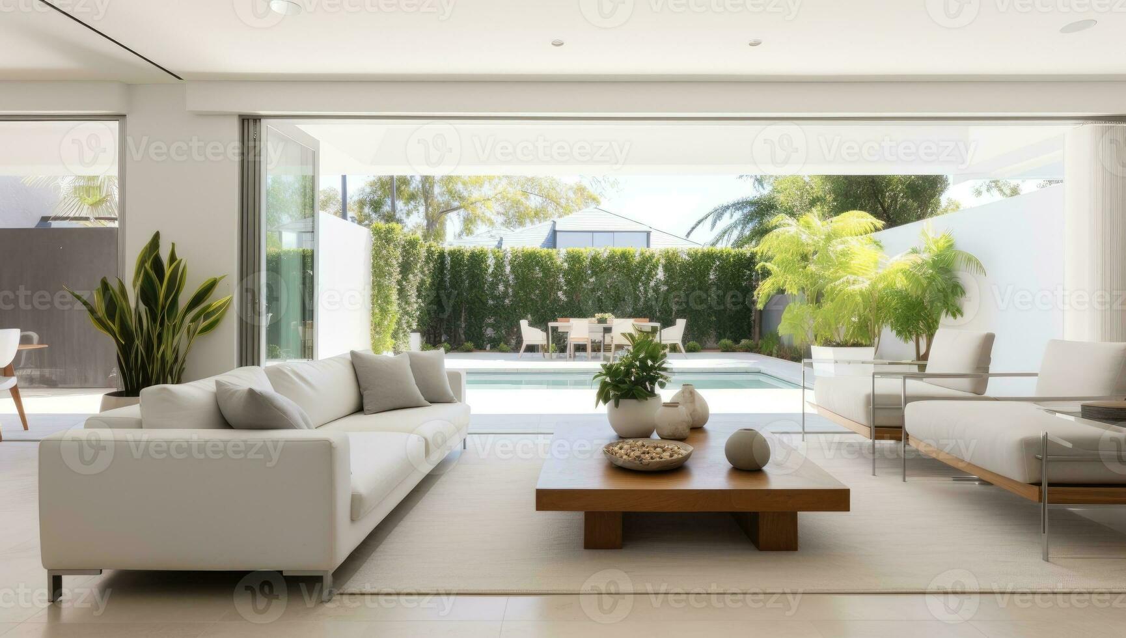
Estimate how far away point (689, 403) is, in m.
3.842
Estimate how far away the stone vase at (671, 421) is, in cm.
340.2
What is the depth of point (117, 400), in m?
4.520
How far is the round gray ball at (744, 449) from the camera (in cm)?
289.3
